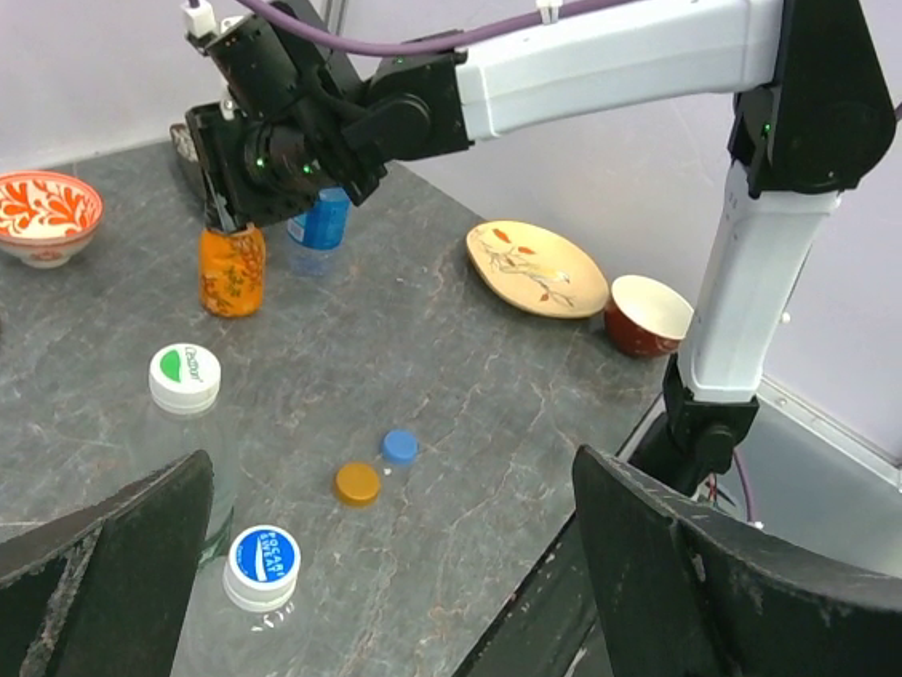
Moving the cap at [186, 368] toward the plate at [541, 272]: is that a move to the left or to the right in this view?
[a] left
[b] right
[b] right

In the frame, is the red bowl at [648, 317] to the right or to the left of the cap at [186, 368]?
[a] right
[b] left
[a] right

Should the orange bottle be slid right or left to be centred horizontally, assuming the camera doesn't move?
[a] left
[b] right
[b] right

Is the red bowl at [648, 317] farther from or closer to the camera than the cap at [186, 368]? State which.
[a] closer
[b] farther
[b] farther

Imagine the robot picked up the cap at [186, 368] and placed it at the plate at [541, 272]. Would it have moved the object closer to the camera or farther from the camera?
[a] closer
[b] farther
[b] farther

